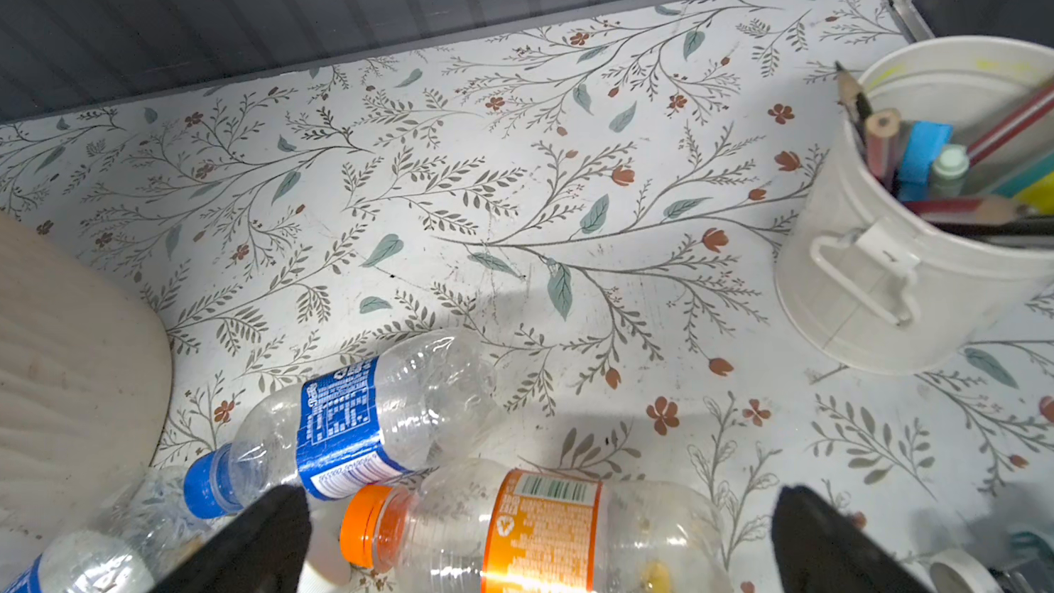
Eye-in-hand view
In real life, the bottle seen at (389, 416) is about 15.5 cm long.
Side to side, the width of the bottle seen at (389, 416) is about 5.3 cm.
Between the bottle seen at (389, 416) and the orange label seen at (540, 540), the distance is 8.3 cm.
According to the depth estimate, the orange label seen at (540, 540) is 17.7 cm from the camera.
